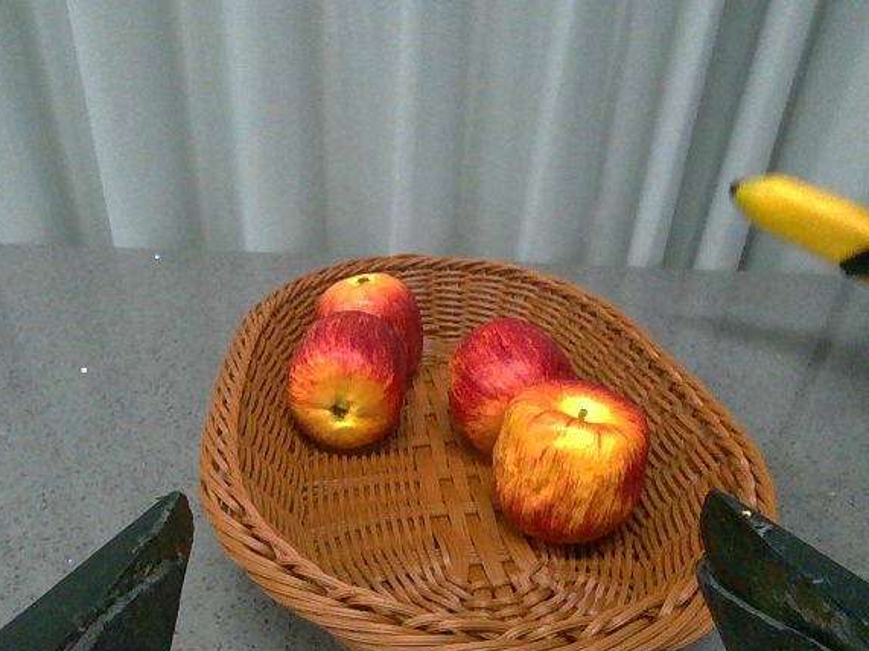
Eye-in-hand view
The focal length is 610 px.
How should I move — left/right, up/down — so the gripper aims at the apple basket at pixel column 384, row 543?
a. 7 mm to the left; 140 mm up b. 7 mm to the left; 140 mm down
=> b.
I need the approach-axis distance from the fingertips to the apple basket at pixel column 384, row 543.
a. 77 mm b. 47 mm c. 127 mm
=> c.
